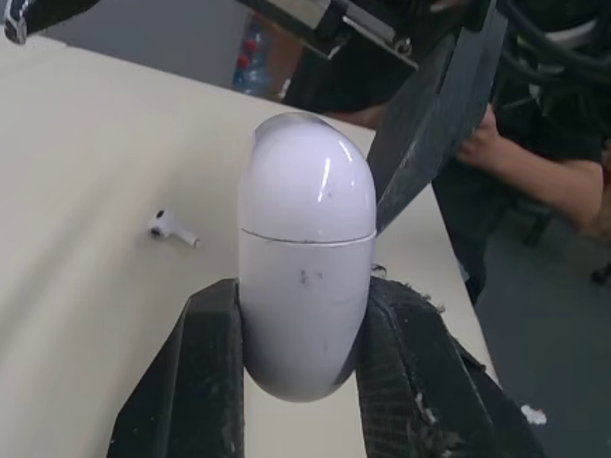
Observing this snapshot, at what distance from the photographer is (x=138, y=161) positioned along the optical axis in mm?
378

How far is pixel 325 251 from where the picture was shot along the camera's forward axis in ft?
0.247

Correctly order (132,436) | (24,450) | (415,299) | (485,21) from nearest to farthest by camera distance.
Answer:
1. (132,436)
2. (415,299)
3. (485,21)
4. (24,450)

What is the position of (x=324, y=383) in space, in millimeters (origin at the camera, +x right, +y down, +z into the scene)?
(3, 23, 81)

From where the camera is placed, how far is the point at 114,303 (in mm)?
244

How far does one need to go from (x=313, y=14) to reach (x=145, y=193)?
22.6cm

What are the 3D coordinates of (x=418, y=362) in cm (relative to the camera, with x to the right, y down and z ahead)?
(1.4, 1.6, 6.9)

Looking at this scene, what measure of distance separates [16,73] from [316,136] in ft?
1.579

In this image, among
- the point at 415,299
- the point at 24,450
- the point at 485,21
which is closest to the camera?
the point at 415,299

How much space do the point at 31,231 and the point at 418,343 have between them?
0.831ft

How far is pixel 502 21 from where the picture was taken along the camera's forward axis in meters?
0.141

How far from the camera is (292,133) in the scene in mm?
81

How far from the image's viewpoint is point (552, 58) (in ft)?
0.748

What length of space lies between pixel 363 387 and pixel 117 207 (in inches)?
10.44

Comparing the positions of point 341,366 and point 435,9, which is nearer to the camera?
point 341,366

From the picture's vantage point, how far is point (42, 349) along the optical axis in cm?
20.8

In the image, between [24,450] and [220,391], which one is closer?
[220,391]

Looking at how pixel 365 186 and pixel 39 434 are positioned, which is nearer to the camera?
pixel 365 186

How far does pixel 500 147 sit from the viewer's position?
0.928 metres

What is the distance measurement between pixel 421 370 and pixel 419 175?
0.174 feet

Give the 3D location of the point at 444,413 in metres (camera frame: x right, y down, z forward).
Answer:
(0.016, 0.021, 0.063)

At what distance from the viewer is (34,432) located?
0.176 meters

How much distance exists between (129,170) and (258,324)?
1.015ft
